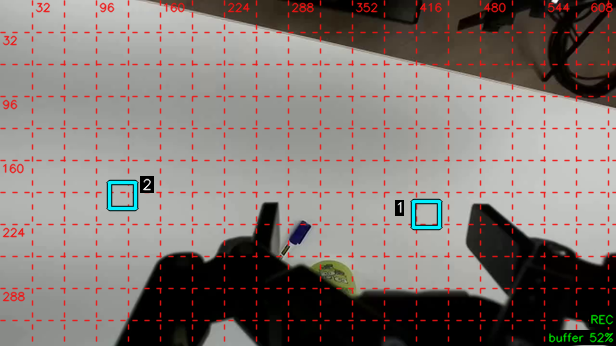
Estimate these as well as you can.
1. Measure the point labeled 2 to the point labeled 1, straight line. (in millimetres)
473 millimeters
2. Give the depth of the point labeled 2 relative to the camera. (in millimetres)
550 millimeters
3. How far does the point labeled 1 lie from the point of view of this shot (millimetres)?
551 millimeters
